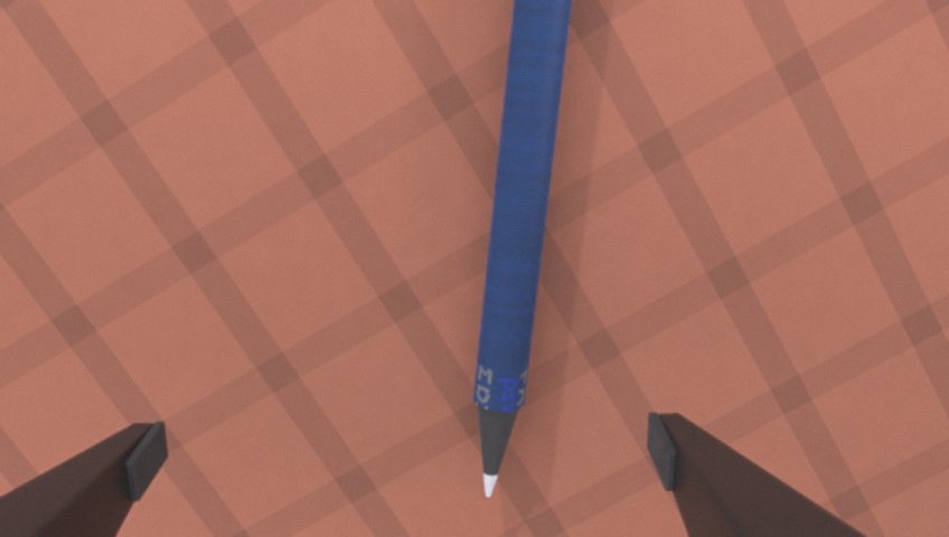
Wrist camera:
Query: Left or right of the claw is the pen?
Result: Right.
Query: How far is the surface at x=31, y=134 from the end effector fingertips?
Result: 80 mm.
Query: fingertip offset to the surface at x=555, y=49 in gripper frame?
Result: 24 mm right, then 61 mm up, then 8 mm forward.
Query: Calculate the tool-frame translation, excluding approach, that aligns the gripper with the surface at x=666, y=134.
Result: 43 mm right, then 47 mm up.
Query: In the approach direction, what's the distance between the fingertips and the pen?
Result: 7 mm.
